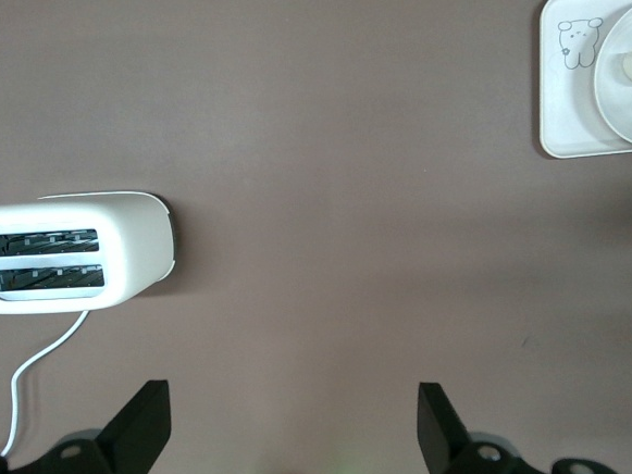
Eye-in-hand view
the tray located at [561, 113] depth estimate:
59.4cm
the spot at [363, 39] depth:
58.7cm
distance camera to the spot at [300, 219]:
62.8cm
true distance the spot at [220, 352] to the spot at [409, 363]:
30.0cm
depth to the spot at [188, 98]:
60.3cm
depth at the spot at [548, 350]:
65.4cm
